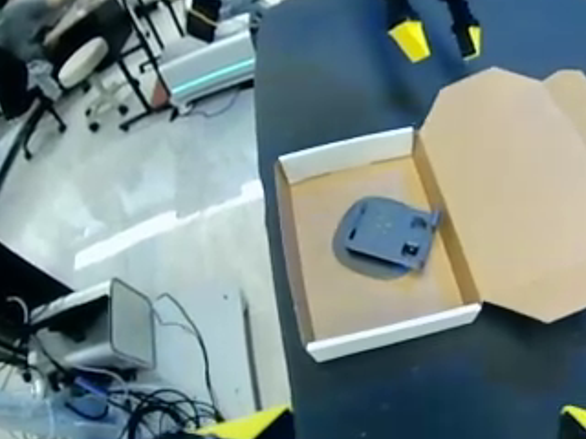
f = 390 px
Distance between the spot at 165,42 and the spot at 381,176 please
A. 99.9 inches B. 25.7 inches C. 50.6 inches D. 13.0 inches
A.
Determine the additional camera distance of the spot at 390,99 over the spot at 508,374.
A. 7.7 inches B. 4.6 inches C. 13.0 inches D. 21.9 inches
A.
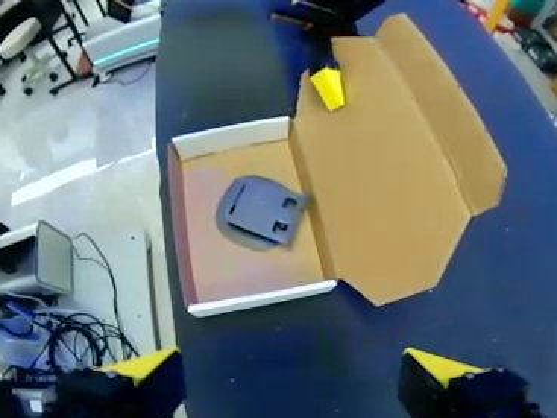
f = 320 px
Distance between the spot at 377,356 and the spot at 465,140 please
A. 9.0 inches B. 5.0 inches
A.
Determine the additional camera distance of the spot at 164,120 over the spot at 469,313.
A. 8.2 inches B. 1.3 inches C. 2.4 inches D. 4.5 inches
D.
